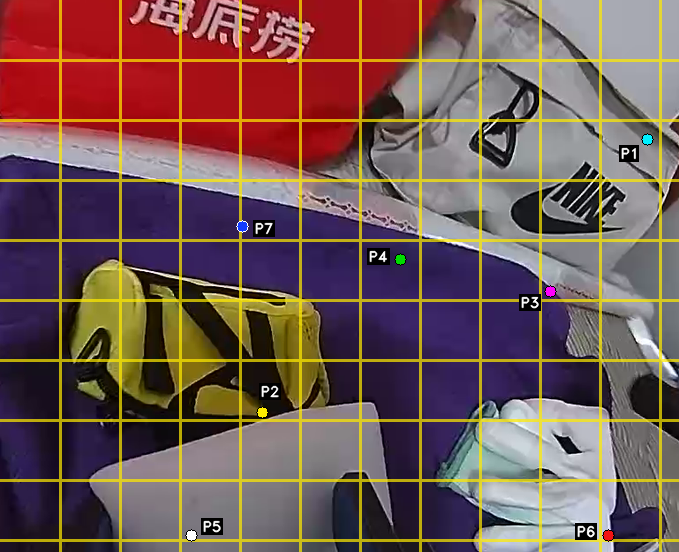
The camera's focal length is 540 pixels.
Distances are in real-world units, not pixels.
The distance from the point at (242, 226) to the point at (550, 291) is 240 mm.
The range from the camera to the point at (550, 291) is 382 mm.
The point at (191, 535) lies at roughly 99 mm from the camera.
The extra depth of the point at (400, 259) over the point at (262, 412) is 120 mm.
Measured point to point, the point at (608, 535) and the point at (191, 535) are 222 mm apart.
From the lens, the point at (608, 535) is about 225 mm away.
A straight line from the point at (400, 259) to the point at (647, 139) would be 306 mm long.
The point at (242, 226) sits 258 mm from the camera.
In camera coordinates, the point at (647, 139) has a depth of 435 mm.
